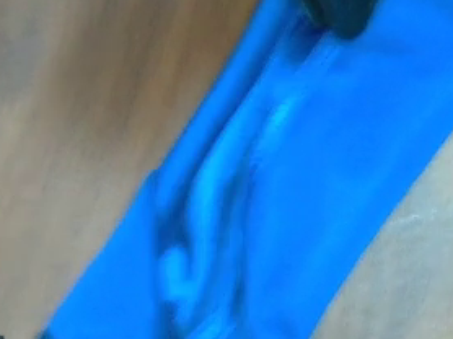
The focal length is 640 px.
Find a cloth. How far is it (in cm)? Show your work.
Position in the image: (316, 129)
Opposite edges: (226, 67), (407, 192)
Size in pixels = √((407 - 226)² + (192 - 67)²) = 220 px
Real size ≈ 8.2 cm
Depth = focal length · real size / size in pixels = 640 · 8.2 / 220 = 23.9 cm
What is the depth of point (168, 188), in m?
0.240
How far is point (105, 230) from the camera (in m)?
0.246
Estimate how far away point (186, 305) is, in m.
0.226
